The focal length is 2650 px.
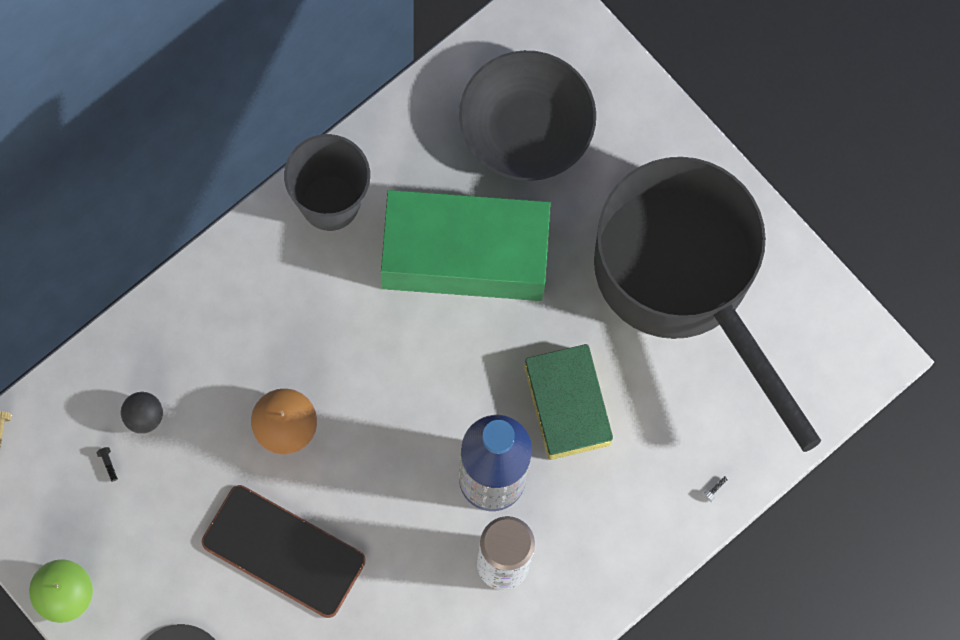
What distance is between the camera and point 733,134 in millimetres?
3723

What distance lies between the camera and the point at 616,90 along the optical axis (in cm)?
280.6

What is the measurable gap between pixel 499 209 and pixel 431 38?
1091mm

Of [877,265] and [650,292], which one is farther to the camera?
[877,265]

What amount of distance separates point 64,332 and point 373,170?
3.124 feet

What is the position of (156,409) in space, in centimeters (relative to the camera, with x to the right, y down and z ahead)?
(-32.7, 9.0, 267.2)

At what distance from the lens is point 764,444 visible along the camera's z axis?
271.5 cm

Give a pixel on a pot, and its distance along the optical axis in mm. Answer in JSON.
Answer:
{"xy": [689, 263], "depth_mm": 2756}

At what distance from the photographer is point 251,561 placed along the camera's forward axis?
266.3 cm

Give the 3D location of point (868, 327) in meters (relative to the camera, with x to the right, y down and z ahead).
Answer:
(0.403, 0.008, 2.748)

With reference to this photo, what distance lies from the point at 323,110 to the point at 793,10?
69.4 cm

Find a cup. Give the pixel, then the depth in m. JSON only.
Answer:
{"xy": [327, 180], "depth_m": 2.769}

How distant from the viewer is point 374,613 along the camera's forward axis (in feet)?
8.73

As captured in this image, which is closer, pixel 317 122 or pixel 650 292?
pixel 650 292

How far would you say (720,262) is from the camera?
2.76 meters

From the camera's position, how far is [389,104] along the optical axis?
9.172ft

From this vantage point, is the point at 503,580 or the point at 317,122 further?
the point at 317,122

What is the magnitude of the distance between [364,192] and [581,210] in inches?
9.65

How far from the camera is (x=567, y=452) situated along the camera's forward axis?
2685mm
